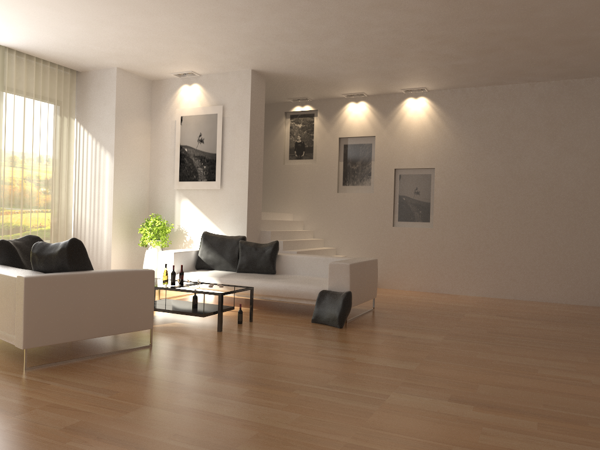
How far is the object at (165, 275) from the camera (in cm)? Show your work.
Edge pixels: (165, 263), (165, 285)
True span ≈ 26.2 cm
Apparent span = 285 - 263 = 22 px
Focal length ≈ 520 px
Depth = focal length × true span / apparent span = 520 × 26.2 / 22 = 619.3 cm
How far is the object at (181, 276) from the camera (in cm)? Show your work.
Edge pixels: (181, 264), (181, 286)
True span ≈ 26.6 cm
Apparent span = 286 - 264 = 22 px
Depth = focal length × true span / apparent span = 520 × 26.6 / 22 = 628.7 cm
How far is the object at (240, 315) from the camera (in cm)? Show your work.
Edge pixels: (240, 303), (240, 324)
True span ≈ 24.6 cm
Apparent span = 324 - 303 = 21 px
Depth = focal length × true span / apparent span = 520 × 24.6 / 21 = 609.1 cm
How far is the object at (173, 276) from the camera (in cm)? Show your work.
Edge pixels: (174, 265), (172, 285)
True span ≈ 24.9 cm
Apparent span = √((174 - 172)² + (285 - 265)²) = 20 px
Depth = focal length × true span / apparent span = 520 × 24.9 / 20 = 647.4 cm
